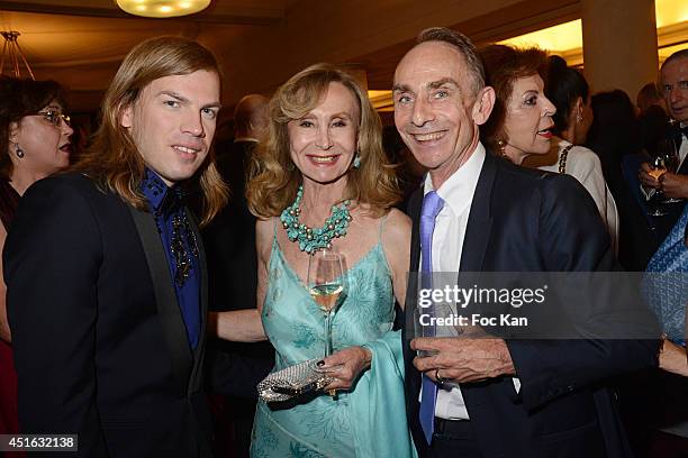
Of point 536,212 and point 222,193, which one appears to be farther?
point 222,193

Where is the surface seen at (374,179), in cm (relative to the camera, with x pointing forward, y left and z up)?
(240, -11, 18)

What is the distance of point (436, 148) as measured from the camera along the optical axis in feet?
6.12

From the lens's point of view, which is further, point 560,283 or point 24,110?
point 24,110

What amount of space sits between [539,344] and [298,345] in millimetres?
913

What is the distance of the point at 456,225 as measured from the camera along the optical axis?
6.05 ft

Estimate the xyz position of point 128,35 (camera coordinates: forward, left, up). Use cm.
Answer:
(1242, 398, 358)

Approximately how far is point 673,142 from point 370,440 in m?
2.24

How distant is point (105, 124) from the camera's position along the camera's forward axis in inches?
70.5

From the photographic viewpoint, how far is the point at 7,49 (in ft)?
42.2

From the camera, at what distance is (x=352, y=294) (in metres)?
2.22

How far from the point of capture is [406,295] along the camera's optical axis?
2004 mm

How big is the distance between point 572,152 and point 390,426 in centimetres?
169

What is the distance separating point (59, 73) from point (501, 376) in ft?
51.9

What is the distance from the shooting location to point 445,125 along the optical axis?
1.85 m

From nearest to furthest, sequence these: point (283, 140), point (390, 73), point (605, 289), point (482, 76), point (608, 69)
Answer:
point (605, 289)
point (482, 76)
point (283, 140)
point (608, 69)
point (390, 73)

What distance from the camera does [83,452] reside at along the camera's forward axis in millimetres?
1483

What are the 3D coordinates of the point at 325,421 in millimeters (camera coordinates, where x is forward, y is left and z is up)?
(2156, 59, -618)

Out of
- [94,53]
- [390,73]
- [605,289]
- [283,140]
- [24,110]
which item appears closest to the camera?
[605,289]

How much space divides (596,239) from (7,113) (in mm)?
2634

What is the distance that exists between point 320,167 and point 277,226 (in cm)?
32

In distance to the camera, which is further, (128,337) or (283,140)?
(283,140)

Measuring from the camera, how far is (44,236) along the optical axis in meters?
1.48
